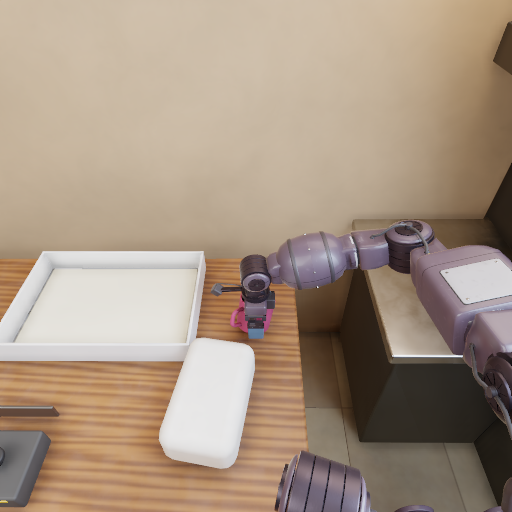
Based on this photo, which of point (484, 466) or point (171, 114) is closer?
point (171, 114)

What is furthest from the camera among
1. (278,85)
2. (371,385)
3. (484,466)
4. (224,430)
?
(484,466)

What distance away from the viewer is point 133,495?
76.7 cm

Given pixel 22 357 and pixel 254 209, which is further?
pixel 254 209

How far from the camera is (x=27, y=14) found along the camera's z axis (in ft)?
3.31

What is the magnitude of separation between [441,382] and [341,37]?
108.1 centimetres

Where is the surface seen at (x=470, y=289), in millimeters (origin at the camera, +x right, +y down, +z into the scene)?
(348, 54, 621)

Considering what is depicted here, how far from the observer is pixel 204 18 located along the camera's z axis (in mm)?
1011

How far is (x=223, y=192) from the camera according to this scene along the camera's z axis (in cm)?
138.9

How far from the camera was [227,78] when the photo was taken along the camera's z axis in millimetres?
1115

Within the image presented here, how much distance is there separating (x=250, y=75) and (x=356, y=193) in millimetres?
557

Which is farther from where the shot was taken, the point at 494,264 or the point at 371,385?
the point at 371,385

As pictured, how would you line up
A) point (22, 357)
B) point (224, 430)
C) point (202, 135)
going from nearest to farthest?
point (224, 430)
point (22, 357)
point (202, 135)

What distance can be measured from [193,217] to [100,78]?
1.818 ft

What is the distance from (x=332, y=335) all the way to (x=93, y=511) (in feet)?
4.63

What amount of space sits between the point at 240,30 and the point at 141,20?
263 millimetres

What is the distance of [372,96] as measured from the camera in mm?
1148

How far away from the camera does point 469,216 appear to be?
145.5cm

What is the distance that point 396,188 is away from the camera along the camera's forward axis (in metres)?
1.37

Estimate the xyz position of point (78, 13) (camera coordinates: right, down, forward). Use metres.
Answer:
(-0.467, -0.638, 1.005)

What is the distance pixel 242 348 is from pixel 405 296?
0.59m

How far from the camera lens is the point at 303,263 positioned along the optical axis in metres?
0.82

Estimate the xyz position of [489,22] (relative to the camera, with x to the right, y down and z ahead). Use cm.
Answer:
(61.8, -61.8, 101.2)
